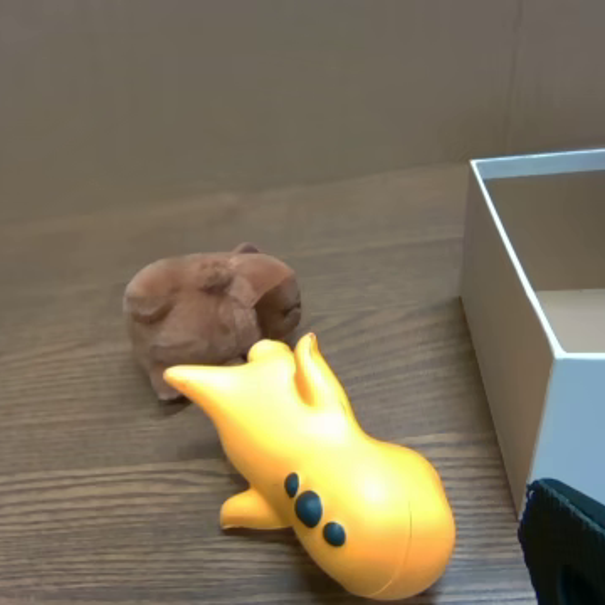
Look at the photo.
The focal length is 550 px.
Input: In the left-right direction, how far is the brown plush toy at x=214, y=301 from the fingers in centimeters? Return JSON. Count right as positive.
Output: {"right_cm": -2.7}
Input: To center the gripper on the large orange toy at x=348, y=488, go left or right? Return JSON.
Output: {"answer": "right"}
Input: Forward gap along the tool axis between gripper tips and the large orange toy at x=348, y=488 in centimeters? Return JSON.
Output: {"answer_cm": 8.2}
